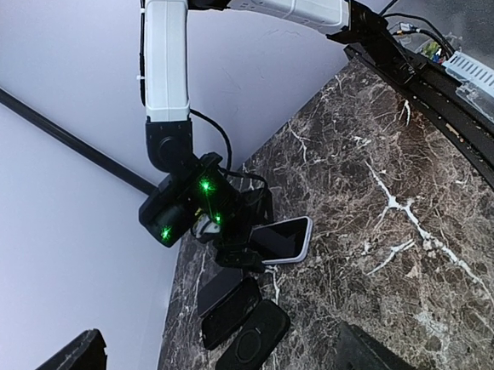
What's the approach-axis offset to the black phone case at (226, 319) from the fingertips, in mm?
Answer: ~289 mm
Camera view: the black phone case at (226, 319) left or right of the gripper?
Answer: right
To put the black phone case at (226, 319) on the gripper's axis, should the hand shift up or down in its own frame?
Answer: down
